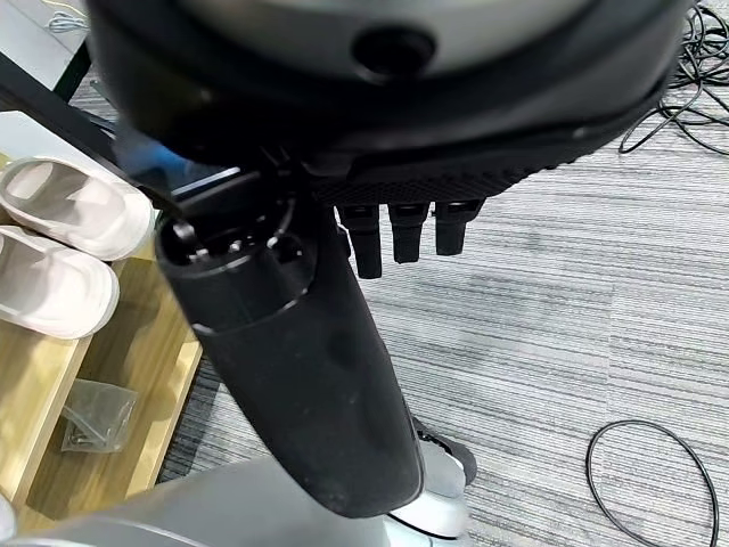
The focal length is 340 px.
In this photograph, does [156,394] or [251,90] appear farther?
[156,394]

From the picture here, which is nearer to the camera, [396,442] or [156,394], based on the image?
[396,442]

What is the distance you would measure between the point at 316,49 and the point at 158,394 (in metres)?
0.662

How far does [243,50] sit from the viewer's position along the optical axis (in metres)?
0.039

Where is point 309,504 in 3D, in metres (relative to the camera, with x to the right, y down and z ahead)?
(-0.017, 0.067, 0.105)

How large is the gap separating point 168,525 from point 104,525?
1.4 cm

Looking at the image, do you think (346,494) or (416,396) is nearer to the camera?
(346,494)

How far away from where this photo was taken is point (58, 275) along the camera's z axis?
1.269ft

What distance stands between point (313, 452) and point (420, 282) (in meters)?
0.545

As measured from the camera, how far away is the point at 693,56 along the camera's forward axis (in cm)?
57.2

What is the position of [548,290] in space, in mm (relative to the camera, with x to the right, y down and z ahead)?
(293, 9, 548)

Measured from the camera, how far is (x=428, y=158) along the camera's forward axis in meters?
0.052

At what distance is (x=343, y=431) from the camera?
0.071 m

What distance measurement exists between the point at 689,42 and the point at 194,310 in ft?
2.935

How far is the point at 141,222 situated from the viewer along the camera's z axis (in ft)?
1.314

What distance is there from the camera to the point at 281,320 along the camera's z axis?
0.191ft

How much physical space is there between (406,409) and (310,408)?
0.098 feet

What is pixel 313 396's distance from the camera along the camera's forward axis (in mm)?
66

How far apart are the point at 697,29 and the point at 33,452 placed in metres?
1.141

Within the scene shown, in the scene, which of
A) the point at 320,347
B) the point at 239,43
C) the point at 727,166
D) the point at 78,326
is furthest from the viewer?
the point at 727,166

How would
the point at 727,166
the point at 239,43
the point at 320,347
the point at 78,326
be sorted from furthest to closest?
the point at 727,166
the point at 78,326
the point at 320,347
the point at 239,43

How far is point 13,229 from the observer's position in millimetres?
394

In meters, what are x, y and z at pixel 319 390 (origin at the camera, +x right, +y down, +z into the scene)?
(-0.009, 0.020, 0.066)
